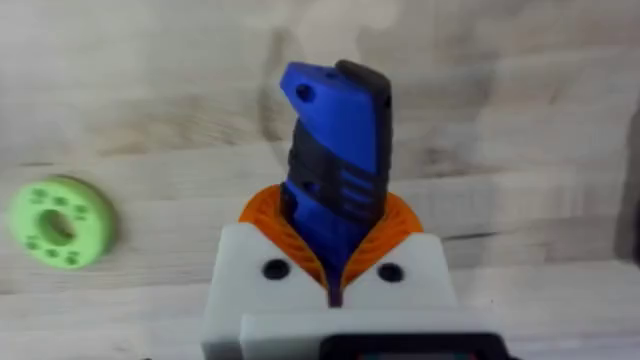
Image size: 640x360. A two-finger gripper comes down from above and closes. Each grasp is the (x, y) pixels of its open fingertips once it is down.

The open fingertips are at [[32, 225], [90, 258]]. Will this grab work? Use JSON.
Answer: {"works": false, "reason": "too_narrow"}

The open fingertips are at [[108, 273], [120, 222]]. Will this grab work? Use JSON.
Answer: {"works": false, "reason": "slips"}

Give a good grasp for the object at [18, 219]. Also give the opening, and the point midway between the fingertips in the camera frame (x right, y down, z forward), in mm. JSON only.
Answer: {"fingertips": [[16, 187], [67, 219]], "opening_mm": 52, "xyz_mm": [-268, 28, 346]}

